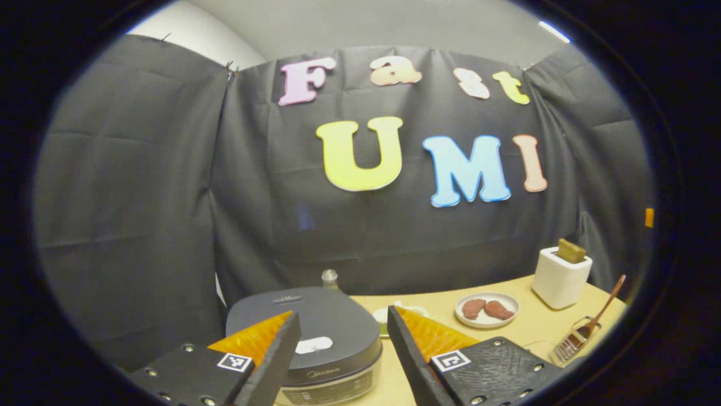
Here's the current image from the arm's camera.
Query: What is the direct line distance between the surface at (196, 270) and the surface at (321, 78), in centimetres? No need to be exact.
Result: about 129 cm
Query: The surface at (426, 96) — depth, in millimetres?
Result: about 874 mm
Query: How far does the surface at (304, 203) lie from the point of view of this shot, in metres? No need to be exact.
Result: about 0.87 m
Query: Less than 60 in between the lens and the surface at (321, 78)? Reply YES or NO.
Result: YES
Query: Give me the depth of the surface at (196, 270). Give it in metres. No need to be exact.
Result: about 0.69 m
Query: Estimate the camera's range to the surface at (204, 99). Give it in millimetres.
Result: about 802 mm
